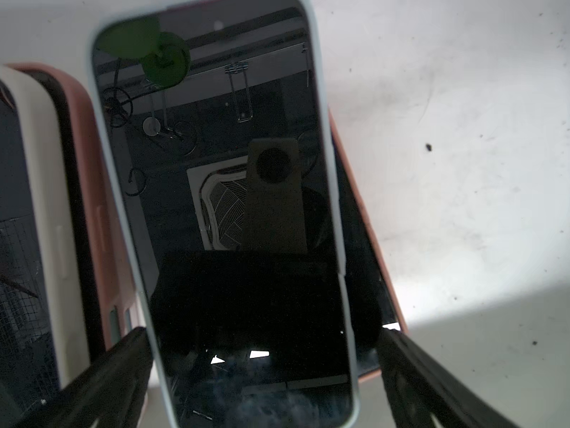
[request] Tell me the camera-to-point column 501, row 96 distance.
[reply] That's 11.3 cm.
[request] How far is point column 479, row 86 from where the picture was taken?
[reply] It's roughly 11.2 cm from the lens.
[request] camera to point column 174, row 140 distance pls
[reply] Around 7.2 cm.
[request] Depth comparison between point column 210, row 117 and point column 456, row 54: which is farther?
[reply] It would be point column 456, row 54.
